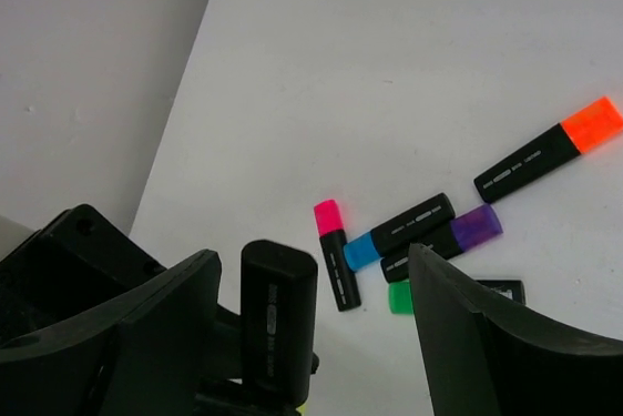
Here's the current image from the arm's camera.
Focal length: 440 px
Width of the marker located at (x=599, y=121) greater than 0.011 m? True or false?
true
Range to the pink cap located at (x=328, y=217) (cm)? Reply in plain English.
In this image, the depth of the pink cap located at (x=328, y=217) is roughly 42 cm.
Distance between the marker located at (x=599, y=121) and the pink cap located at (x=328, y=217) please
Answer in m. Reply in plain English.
distance from the marker located at (x=599, y=121) to the pink cap located at (x=328, y=217) is roughly 0.23 m
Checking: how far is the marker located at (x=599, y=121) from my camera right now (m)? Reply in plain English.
The marker located at (x=599, y=121) lies at roughly 0.29 m from the camera.
